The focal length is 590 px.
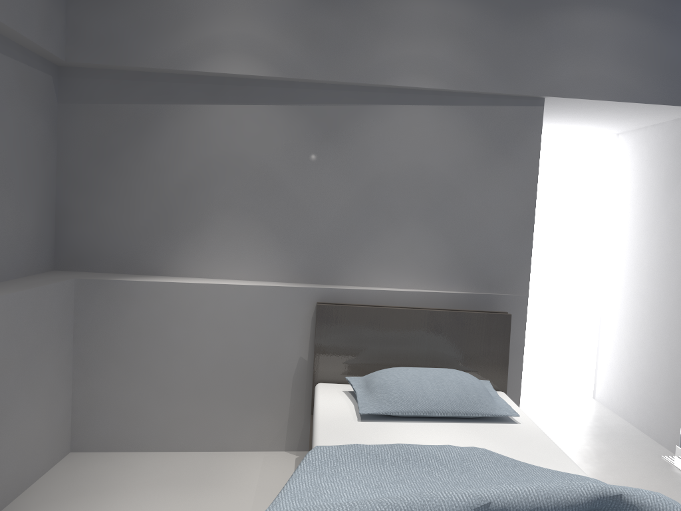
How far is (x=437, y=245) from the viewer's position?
3.29 meters

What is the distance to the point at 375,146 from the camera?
324cm

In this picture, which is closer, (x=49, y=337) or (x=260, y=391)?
(x=49, y=337)

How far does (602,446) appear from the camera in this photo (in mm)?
3531

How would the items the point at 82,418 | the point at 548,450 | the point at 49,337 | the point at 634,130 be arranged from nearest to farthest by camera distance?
the point at 548,450 → the point at 49,337 → the point at 82,418 → the point at 634,130

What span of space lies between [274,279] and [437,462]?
61.4 inches

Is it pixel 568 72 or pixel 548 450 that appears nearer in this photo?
pixel 548 450

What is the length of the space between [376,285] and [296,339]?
537mm

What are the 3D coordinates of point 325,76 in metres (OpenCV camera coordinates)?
(-0.08, -0.95, 3.13)

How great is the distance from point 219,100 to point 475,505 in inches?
96.1

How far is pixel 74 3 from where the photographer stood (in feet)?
9.93

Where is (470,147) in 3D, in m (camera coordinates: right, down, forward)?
(0.72, -0.60, 3.26)

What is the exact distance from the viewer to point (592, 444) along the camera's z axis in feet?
11.7

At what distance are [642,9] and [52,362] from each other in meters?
3.56

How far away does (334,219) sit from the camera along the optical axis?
3264 millimetres

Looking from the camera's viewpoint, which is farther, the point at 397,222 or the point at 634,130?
the point at 634,130

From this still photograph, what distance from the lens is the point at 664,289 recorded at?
12.0ft

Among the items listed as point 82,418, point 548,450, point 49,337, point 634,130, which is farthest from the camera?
point 634,130

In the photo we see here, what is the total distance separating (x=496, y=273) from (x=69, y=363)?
7.57ft

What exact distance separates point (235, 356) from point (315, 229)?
0.81m

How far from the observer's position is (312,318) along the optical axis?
3.16 meters

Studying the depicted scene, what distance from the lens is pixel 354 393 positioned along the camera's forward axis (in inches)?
114

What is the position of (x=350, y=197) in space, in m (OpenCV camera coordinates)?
(0.06, -0.32, 3.26)
